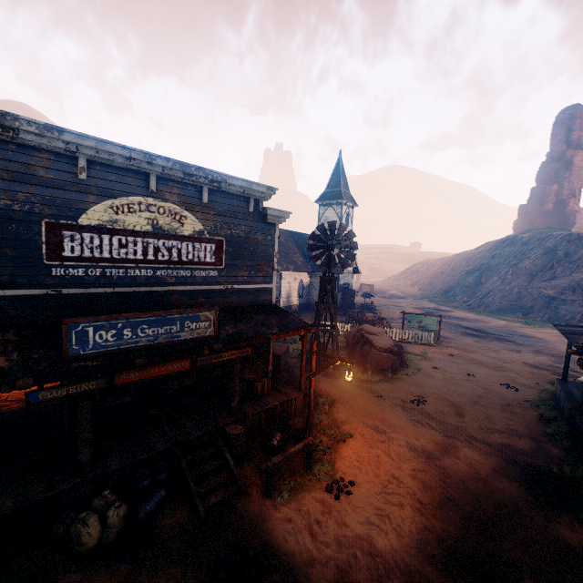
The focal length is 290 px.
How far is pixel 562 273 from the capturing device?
40.1 m

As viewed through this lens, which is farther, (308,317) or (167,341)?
(308,317)

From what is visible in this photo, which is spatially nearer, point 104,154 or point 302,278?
point 104,154

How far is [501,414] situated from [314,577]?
1108cm

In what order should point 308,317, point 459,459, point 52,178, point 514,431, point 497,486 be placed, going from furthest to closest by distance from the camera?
point 308,317 > point 514,431 > point 459,459 > point 497,486 > point 52,178

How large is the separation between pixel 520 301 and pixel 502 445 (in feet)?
134

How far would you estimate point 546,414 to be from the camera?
41.9 ft

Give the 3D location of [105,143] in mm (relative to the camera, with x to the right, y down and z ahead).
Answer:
(-4773, -3793, 7469)

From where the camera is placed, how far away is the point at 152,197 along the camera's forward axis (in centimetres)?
870

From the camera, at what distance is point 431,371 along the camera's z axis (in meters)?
17.5

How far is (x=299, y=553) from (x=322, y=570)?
0.56 m

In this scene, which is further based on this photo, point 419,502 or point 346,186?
point 346,186

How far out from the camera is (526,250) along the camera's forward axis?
53.0 meters

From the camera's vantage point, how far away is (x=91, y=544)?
595cm

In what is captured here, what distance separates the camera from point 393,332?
83.6 ft

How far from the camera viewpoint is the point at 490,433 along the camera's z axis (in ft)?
36.7

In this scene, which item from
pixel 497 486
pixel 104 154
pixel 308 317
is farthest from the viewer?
pixel 308 317

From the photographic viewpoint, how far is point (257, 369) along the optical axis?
1079 centimetres

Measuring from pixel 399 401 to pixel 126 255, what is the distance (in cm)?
1250

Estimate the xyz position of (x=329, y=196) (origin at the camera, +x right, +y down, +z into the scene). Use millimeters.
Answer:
(4567, -11501, 35219)

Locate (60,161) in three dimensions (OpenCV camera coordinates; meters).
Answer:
(-5.66, -3.18, 7.14)

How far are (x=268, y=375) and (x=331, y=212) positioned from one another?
87.8 ft

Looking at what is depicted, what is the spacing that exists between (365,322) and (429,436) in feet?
50.9
